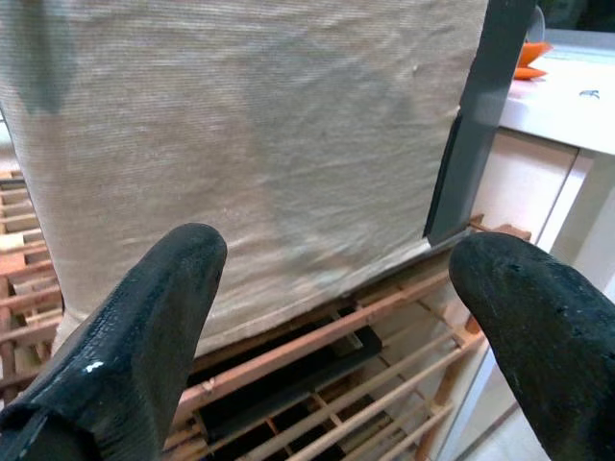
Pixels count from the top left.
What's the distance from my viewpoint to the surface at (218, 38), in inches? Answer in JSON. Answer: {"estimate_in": 7.0}
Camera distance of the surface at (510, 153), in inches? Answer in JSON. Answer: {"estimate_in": 20.0}
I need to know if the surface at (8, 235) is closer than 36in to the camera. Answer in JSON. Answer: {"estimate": true}
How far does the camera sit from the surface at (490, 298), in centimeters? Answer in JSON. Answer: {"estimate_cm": 8.5}
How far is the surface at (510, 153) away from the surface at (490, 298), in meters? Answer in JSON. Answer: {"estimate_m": 0.493}
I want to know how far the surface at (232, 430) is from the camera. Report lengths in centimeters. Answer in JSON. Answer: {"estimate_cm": 40.6}
